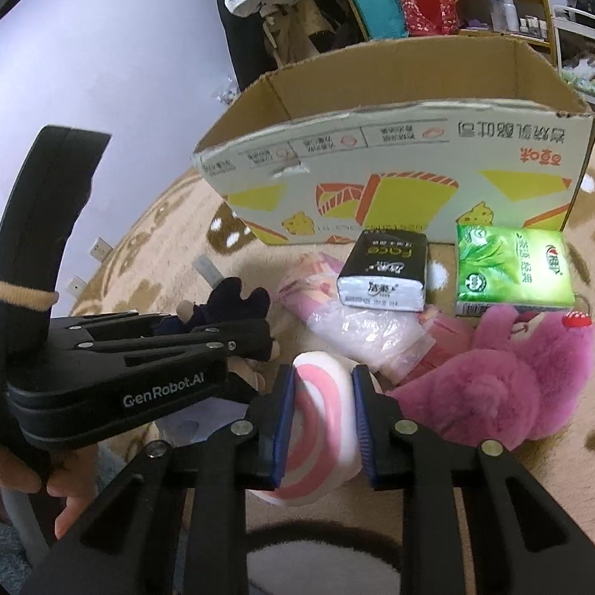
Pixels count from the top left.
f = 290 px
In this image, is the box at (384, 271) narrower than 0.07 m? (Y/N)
Y

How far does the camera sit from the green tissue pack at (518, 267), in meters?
0.133 m

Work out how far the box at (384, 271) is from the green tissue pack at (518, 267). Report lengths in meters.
0.079 m

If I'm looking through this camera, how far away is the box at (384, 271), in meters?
0.144 m

